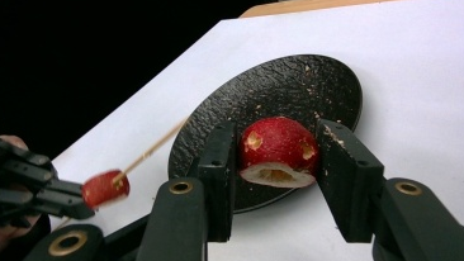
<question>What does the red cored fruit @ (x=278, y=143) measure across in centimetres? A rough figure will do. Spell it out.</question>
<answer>Three centimetres.</answer>
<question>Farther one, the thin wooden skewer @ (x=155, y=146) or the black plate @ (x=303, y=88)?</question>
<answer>The thin wooden skewer.</answer>
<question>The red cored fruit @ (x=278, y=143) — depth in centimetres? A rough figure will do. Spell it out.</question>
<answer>Nine centimetres.</answer>
